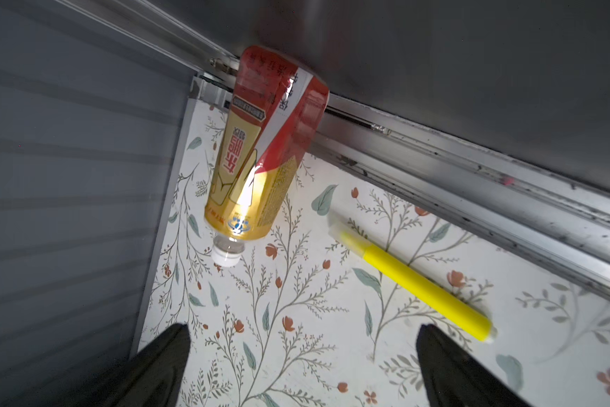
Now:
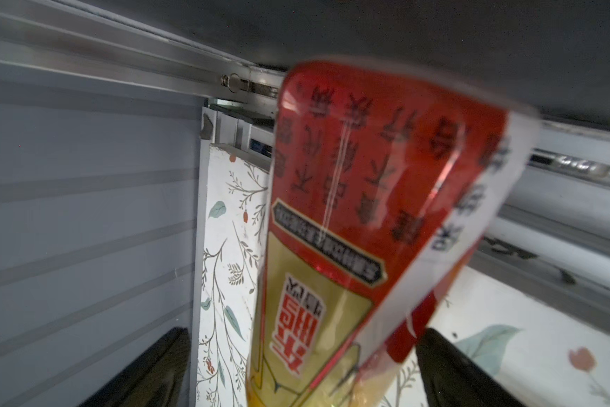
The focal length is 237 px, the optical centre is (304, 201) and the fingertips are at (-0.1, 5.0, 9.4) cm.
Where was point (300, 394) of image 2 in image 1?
[232, 184]
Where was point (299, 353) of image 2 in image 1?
[234, 161]
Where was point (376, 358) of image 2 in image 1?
[263, 160]
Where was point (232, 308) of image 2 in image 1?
[195, 215]
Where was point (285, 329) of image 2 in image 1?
[230, 152]
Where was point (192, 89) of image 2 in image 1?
[191, 61]
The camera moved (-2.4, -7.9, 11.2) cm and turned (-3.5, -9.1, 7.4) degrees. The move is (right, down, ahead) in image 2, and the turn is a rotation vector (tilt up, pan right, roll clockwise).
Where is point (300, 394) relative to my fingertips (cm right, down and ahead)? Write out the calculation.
Same point in image 1: (232, 184)
Lens distortion: small
Corrected for the turn = (232, 184) rotated by (3.5, 9.1, -7.4) degrees = (269, 177)
Parallax in y = 177 - 394 = -217 px
Pixels from centre = 177 - 201 = -24 px
Depth = (focal length * move down - pixels from centre * move ahead) / parallax = (237 * (-7.9) - (-24) * 11.2) / (-217) = (-1872.3 - (-268.8)) / (-217) = -1603.5 / (-217) = 7.4 cm
Right of the camera: about -0.1 cm
Down from the camera: about 5.6 cm
From the fingertips = (right, down, depth) - fingertips = (-0.1, 5.6, 7.4) - (-0.1, 5.0, 9.4) = (0.0, 0.6, -2.0) cm
Would closing now pinch that exact spot? yes
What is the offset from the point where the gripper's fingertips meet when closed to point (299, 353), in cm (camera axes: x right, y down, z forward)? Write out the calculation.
Same point in image 1: (234, 161)
Lens distortion: small
Corrected for the turn = (234, 161) rotated by (3.5, 9.1, -7.4) degrees = (267, 154)
Parallax in y = 154 - 353 = -199 px
Pixels from centre = 154 - 201 = -47 px
Depth = (focal length * move down - pixels from centre * move ahead) / parallax = (237 * (-7.9) - (-47) * 11.2) / (-199) = (-1872.3 - (-526.4)) / (-199) = -1345.9 / (-199) = 6.8 cm
Right of the camera: about -0.1 cm
Down from the camera: about 4.0 cm
From the fingertips = (right, down, depth) - fingertips = (-0.1, 4.0, 6.8) - (-0.1, 5.0, 9.4) = (0.0, -1.0, -2.6) cm
Would closing now pinch that exact spot? no
